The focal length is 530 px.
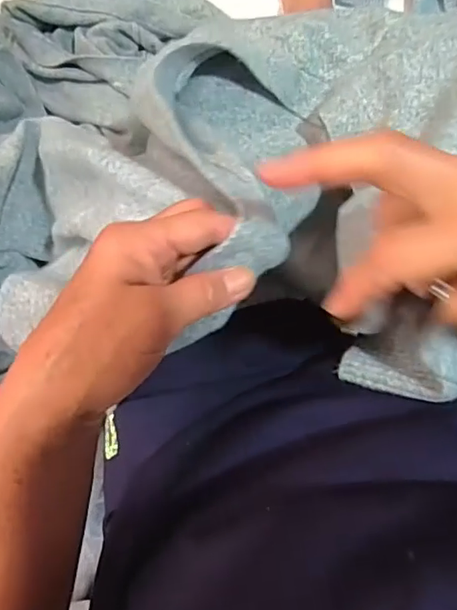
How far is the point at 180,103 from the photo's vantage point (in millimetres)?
422

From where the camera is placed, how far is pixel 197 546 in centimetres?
28.6

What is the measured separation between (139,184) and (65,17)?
50.5 cm

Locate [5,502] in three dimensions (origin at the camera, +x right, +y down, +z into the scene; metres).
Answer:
(-0.101, 0.089, 0.250)

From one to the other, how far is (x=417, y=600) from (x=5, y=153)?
53.7 cm

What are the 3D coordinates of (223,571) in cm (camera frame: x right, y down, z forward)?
(-0.2, 12.3, 25.3)

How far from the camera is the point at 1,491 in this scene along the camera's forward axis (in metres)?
0.25

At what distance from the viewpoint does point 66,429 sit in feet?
0.81

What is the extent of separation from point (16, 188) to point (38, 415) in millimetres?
425

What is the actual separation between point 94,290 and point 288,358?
0.19m

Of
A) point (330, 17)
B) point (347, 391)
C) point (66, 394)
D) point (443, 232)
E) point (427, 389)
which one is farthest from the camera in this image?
point (330, 17)

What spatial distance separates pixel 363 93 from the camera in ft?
1.31

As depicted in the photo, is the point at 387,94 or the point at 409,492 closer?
the point at 409,492

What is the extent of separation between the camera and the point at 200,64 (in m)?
0.41

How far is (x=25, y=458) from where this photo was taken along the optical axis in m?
0.24

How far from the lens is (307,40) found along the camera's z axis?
43.1 centimetres

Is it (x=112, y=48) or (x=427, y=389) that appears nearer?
(x=427, y=389)

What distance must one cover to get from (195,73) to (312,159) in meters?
0.25

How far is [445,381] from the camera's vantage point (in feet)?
1.07

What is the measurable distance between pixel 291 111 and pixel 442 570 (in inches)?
14.03

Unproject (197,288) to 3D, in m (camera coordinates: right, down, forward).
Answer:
(-0.015, -0.008, 0.255)

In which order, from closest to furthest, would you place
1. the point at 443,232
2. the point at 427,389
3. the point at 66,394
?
the point at 443,232
the point at 66,394
the point at 427,389

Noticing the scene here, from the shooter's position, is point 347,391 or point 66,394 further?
point 347,391
